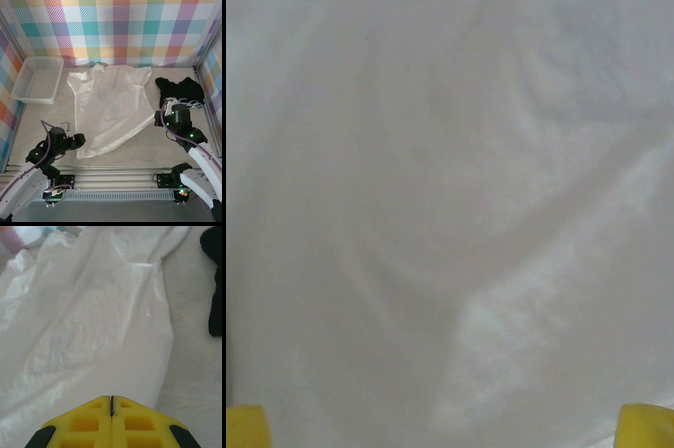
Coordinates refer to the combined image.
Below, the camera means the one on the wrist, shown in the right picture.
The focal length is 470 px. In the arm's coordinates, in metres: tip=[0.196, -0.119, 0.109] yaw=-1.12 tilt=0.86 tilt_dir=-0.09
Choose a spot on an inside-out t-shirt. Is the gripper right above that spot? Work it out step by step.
Inside-out t-shirt: at (481, 205)
Going straight down, the gripper lands at: (313, 406)
Offset right in the picture ≈ 0.074 m
Offset up in the picture ≈ 0.090 m
Picture right, in the arm's axes = (cos(yaw), sin(yaw)) = (cos(-1.12), sin(-1.12)) = (0.436, -0.900)
Picture up, in the arm's axes = (-sin(yaw), cos(yaw)) = (0.900, 0.436)
Move = offset right × picture right + offset up × picture up = 0.074 × (0.436, -0.900) + 0.090 × (0.900, 0.436) = (0.113, -0.027) m
Goal = tip + move = (0.196, -0.119) + (0.113, -0.027) = (0.309, -0.146) m
Distance to move = √(0.113² + (-0.027)²) = 0.116 m
Lined up (within 0.02 m)? 0.116 ≥ 0.02, so no
